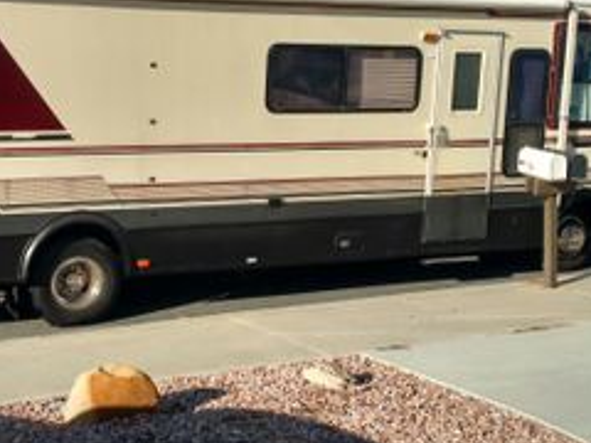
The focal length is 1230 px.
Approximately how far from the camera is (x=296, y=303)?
10.6m

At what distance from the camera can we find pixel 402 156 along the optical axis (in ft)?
35.0

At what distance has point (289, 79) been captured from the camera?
10.1 metres

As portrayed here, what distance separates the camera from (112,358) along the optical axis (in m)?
8.43

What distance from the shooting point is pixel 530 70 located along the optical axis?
1126 cm

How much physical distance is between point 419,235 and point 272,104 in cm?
189

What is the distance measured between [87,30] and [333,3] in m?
2.16

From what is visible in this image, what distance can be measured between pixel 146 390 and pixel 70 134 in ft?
10.2

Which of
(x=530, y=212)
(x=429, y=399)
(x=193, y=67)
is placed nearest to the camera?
(x=429, y=399)

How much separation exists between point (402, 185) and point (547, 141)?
5.33 feet

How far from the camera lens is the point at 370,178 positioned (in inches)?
415

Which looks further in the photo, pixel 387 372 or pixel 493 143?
pixel 493 143

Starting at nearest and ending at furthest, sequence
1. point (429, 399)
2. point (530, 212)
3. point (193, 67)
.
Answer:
point (429, 399) → point (193, 67) → point (530, 212)

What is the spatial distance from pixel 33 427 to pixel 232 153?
153 inches

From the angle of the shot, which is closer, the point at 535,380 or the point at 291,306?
the point at 535,380

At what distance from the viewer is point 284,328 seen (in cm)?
931

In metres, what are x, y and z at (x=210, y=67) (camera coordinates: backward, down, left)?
(-9.73, -1.23, 0.68)

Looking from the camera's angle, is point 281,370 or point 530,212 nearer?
point 281,370

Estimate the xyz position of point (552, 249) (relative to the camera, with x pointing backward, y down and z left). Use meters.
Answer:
(-11.08, 0.25, -2.28)

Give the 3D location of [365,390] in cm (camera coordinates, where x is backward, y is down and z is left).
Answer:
(-722, 98, -41)

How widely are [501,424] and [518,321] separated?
3.30 m

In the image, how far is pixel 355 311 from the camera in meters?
10.0

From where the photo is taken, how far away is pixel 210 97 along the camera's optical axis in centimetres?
977
